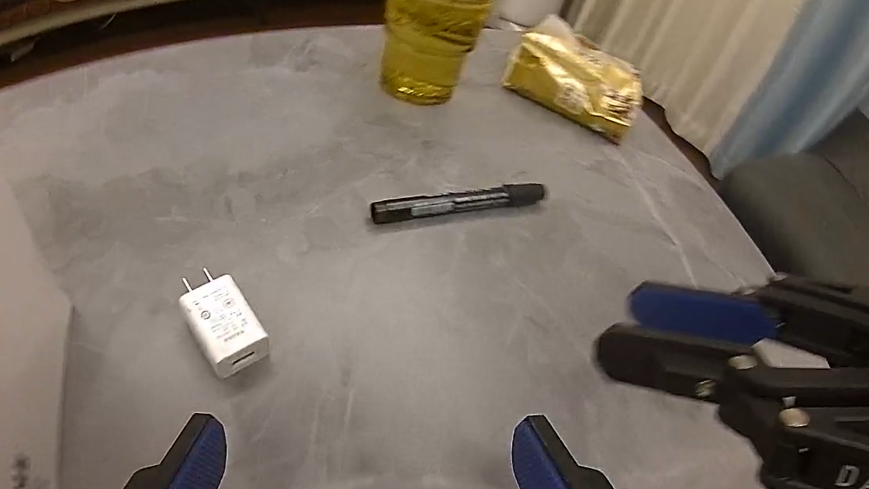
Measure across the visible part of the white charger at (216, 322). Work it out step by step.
Physical size ≈ 3.0 cm
Endpoints: (194, 335), (248, 304)
Size in the image = √((248 − 194)² + (335 − 304)²) = 62 px
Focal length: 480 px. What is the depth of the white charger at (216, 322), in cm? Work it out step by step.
Depth = focal length × physical size / size in the image = 480 × 3.0 / 62 = 23.2 cm
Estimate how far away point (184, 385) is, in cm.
22.5
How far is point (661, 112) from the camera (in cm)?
145.1
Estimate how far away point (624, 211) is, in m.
0.357
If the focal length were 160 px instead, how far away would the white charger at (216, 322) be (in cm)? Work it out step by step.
Depth = focal length × physical size / size in the image = 160 × 3.0 / 62 = 7.7 cm
